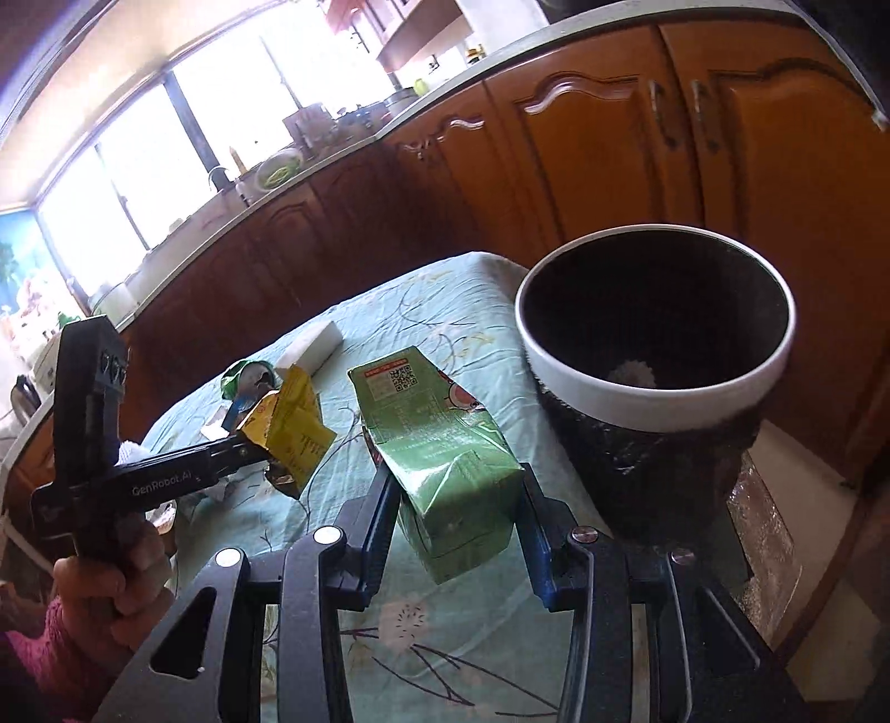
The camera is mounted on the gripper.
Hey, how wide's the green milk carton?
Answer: 0.038 m
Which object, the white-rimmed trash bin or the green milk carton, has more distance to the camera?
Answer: the white-rimmed trash bin
